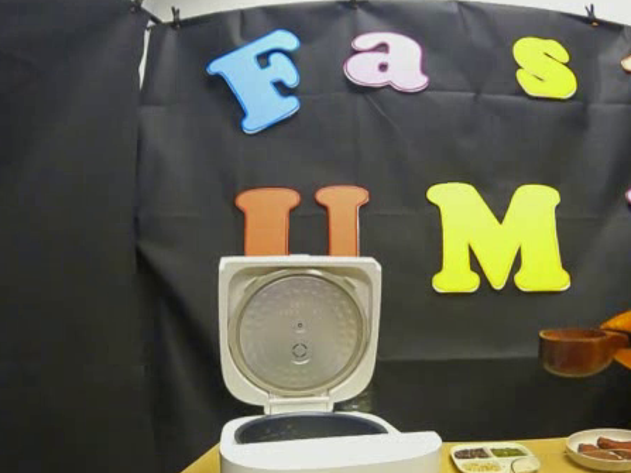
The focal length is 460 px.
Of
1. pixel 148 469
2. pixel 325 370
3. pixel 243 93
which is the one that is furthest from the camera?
pixel 243 93

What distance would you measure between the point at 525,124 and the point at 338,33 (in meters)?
0.570

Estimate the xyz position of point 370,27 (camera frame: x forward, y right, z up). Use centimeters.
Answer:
(114.2, 15.9, 67.7)

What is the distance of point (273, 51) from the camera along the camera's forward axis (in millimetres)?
1162

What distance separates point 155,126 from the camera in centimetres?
112.4

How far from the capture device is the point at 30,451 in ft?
2.136

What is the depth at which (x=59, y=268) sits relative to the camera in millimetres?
827

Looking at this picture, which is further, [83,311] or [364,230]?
[364,230]

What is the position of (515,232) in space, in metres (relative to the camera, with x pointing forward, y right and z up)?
(0.990, 0.470, 0.028)

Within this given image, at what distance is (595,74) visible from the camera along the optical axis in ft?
3.346

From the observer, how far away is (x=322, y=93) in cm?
112.2

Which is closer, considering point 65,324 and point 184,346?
point 65,324

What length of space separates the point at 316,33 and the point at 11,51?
30.91 inches

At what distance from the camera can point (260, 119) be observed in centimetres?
112.9

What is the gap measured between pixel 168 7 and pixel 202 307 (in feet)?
3.701

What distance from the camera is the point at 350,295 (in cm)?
62.3

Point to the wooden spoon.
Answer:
[579, 352]

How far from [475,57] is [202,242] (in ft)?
2.969
